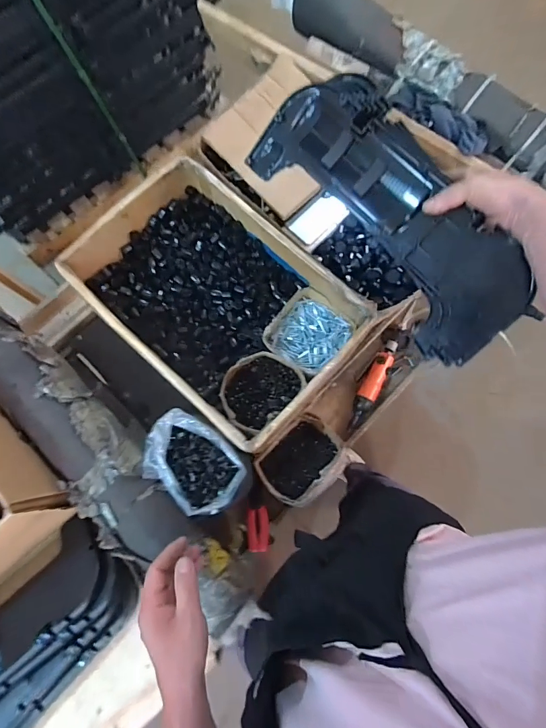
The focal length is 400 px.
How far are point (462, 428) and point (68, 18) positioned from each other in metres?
1.731

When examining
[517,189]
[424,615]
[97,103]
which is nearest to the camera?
[424,615]

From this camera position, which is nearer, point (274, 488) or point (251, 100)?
point (274, 488)

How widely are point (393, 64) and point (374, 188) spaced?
0.463 metres

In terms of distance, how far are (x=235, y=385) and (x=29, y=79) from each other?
1115mm

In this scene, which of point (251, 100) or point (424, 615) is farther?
point (251, 100)

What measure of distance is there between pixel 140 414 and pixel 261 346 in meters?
0.385

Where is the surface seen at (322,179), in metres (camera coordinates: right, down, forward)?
(0.080, -0.298, 0.642)

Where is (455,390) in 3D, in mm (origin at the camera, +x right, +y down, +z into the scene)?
(658, 96, 1427)

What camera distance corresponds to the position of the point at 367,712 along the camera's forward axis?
0.287m

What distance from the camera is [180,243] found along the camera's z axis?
861mm

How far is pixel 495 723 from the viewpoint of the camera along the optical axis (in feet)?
0.709

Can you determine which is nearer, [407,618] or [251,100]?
[407,618]

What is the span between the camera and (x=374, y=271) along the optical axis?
843 mm

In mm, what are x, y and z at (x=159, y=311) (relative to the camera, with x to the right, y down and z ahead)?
(-243, -113, 851)

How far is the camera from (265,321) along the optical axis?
0.849 meters

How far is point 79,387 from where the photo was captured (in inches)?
28.31

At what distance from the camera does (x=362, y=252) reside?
86.1 cm

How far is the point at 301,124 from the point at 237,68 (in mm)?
1179

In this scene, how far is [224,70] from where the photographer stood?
1.527 m

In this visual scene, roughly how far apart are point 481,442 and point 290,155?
1.168m

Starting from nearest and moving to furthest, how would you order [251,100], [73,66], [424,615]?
[424,615]
[251,100]
[73,66]

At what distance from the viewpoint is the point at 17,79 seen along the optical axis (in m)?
1.115
